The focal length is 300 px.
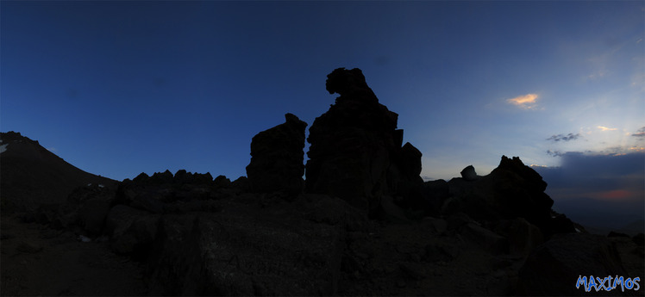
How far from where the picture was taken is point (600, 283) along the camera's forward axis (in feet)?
17.5

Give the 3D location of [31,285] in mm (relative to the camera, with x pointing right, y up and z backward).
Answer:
(-6059, -2855, -6223)

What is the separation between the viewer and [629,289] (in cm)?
584

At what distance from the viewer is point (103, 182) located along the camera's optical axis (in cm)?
3616

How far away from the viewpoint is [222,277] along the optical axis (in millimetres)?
4809

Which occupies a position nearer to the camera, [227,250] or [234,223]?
[227,250]

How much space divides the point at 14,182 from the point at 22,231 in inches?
983

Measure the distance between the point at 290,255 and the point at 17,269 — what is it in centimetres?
606

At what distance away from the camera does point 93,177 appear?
3719 cm

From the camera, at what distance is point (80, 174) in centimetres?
3584

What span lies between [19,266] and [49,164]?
112 ft

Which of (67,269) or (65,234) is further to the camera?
(65,234)

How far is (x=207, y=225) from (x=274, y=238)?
1461 mm

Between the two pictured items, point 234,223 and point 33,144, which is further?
point 33,144

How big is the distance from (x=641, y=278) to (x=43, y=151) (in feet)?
164

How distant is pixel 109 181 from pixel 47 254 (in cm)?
3703

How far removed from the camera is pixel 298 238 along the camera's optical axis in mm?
6941

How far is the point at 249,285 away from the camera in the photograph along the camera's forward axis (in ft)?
16.2

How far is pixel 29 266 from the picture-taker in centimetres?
682

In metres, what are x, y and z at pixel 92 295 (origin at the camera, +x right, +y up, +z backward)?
(-4.73, -3.04, -6.15)

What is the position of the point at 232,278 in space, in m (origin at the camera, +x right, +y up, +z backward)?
(-1.47, -2.13, -4.88)

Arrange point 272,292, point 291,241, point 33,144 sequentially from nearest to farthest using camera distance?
1. point 272,292
2. point 291,241
3. point 33,144

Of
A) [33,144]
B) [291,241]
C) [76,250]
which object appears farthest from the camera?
[33,144]
